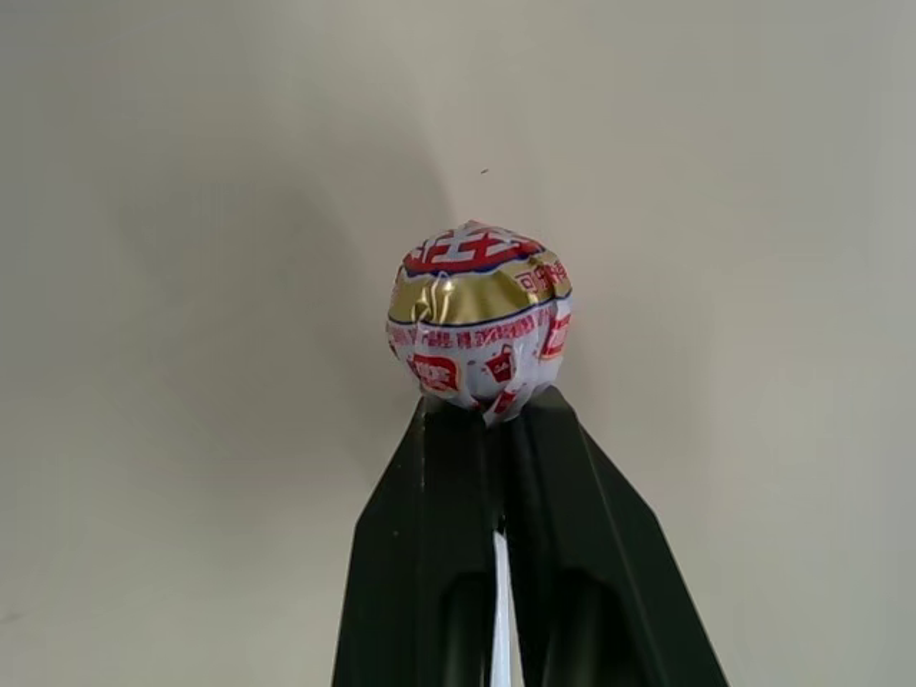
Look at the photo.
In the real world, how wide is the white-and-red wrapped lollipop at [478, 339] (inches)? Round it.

That'd be about 1 in.

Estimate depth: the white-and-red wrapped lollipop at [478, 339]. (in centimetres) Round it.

Its depth is about 7 cm.

